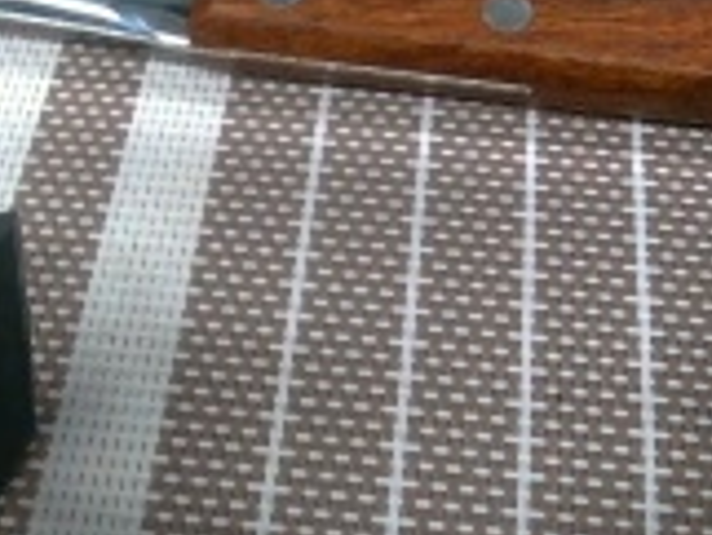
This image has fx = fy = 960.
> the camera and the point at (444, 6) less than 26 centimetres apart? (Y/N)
Y
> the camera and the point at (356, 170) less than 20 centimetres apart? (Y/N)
Y
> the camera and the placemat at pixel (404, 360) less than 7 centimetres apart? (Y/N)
N
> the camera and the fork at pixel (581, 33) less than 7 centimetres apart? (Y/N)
N
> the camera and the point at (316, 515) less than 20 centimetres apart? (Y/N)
Y
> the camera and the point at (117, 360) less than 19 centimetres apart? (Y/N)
Y
